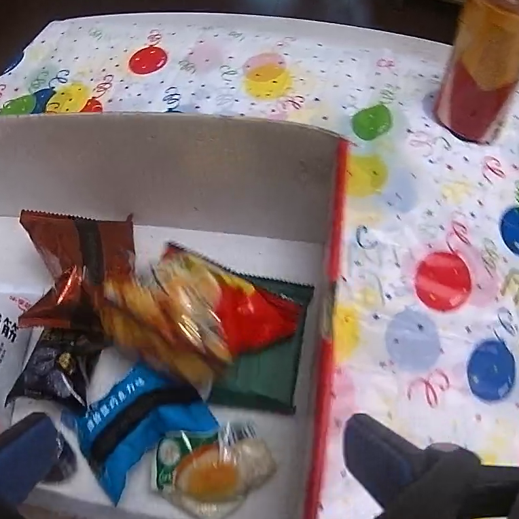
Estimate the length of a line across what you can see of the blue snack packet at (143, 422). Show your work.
Physical span ≈ 7.6 cm
Edge pixels: (87, 460), (194, 389)
Apparent span = sqrt((194 - 87)^2 + (460 - 389)^2) = 128 px
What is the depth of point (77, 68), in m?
0.490
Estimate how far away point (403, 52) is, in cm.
45.4
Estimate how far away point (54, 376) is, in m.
0.293
